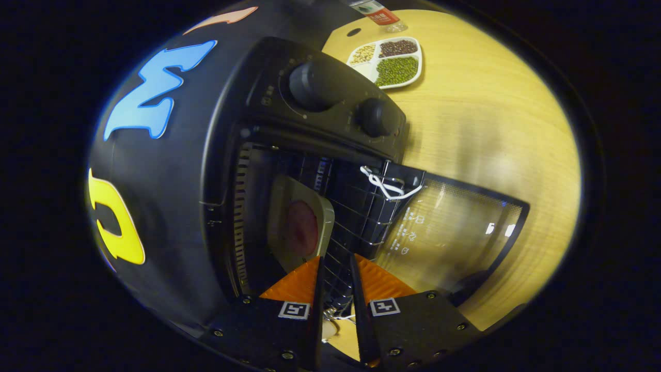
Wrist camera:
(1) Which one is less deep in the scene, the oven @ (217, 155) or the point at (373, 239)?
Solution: Going with the oven @ (217, 155).
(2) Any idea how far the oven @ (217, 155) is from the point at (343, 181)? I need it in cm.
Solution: Somewhere around 12.5 centimetres.
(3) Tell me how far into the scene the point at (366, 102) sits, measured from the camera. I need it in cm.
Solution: 11.5 centimetres or so.
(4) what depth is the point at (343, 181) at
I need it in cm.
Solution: The depth is 17.1 centimetres.
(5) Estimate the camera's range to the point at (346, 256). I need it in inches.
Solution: Its depth is about 6.7 inches.
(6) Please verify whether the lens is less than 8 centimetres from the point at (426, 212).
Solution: no
